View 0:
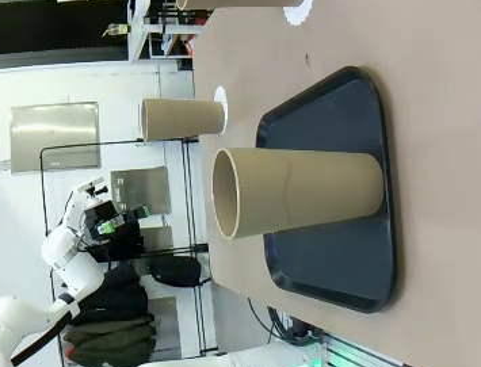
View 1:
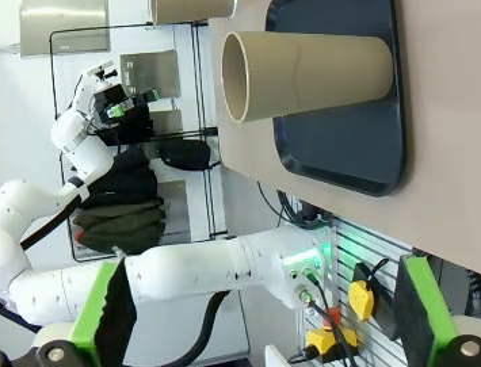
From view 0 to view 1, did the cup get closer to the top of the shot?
Yes.
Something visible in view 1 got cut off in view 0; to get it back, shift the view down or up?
Down.
